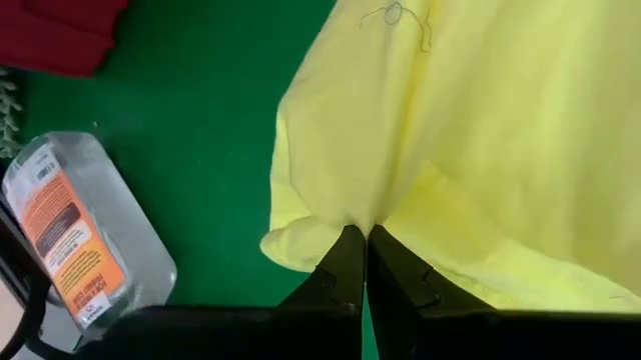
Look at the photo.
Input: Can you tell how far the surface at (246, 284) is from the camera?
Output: 9.1 inches
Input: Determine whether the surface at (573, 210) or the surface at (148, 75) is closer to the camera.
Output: The surface at (573, 210)
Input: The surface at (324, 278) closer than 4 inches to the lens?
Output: Yes
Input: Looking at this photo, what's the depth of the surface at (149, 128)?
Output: 10.0 inches
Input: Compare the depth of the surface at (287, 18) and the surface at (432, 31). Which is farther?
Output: The surface at (287, 18)
